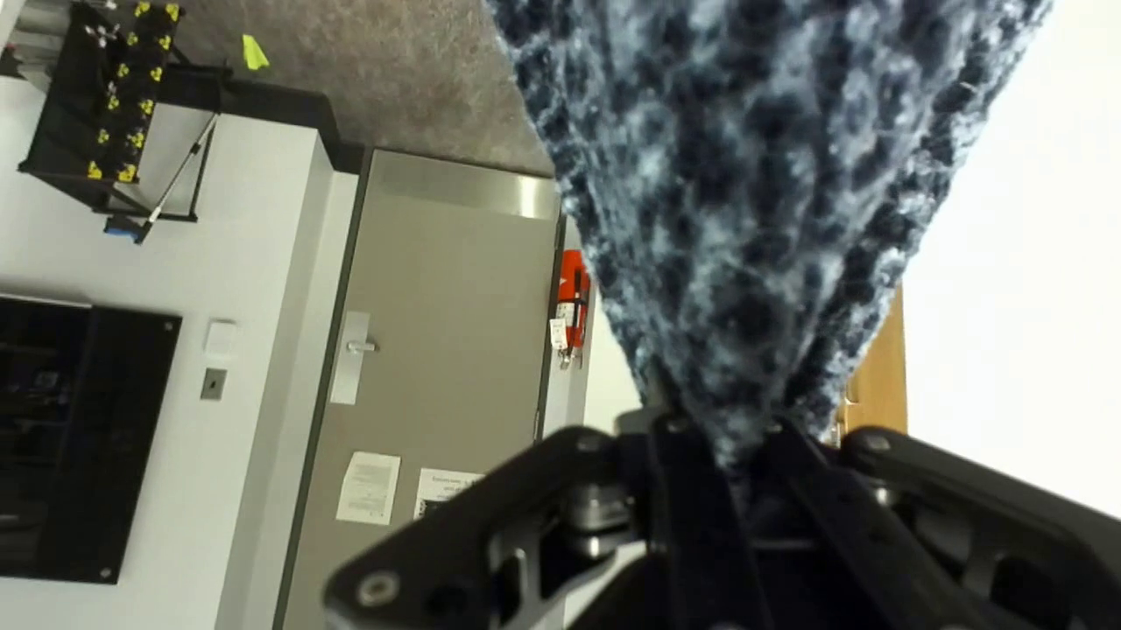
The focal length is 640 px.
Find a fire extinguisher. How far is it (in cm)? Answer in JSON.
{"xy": [566, 325], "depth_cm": 251.0}
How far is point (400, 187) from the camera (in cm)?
274.0
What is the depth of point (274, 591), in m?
2.27
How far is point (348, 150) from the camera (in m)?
2.75
